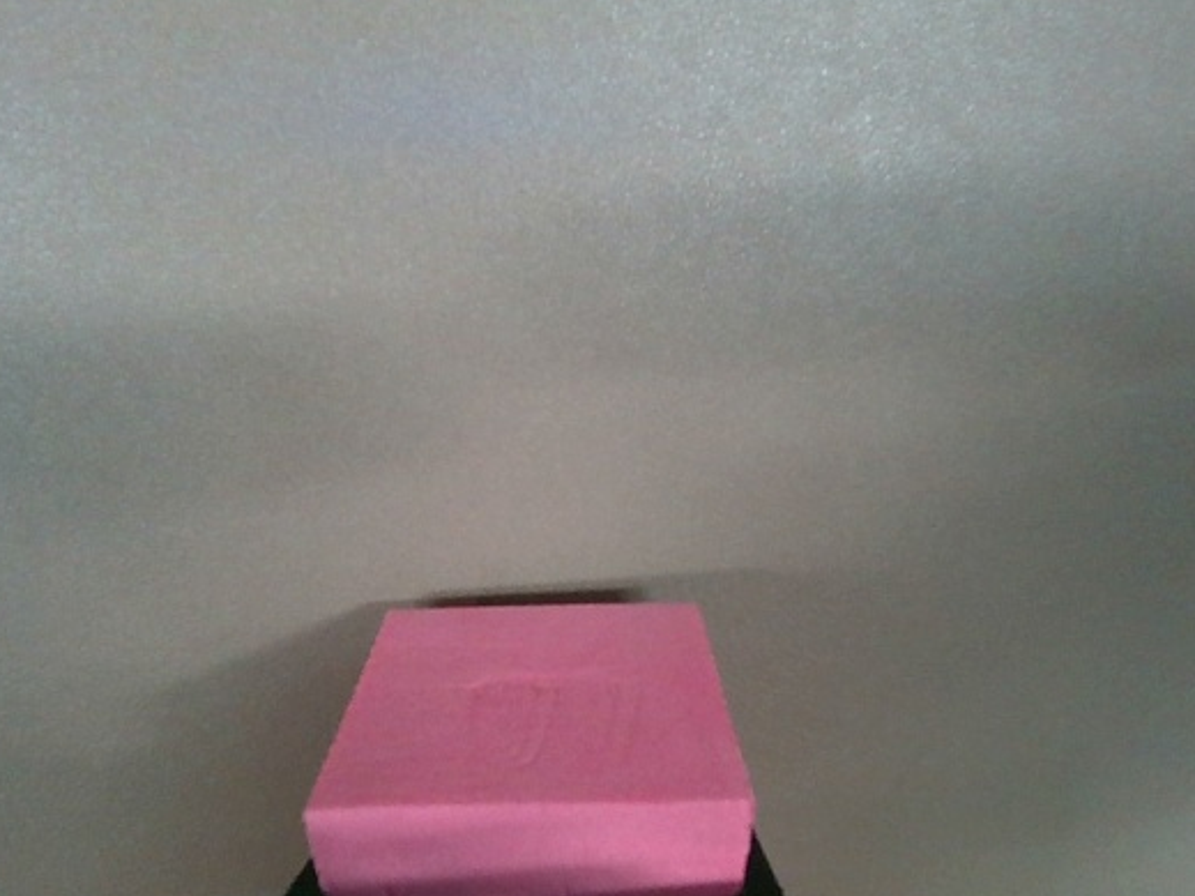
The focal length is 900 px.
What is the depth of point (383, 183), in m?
0.15
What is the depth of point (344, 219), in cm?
15.4
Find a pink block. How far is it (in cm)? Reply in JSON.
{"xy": [533, 809], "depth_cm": 11.6}
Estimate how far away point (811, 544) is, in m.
0.19
